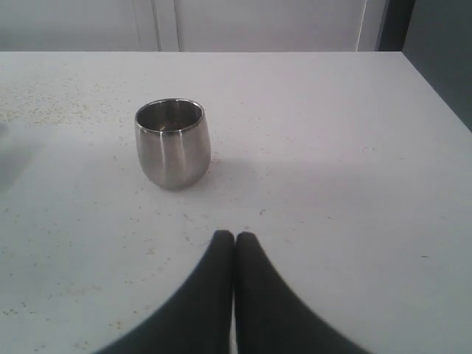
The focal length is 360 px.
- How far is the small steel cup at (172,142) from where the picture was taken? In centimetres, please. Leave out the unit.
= 35.0
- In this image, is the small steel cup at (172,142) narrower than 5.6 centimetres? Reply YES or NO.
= NO
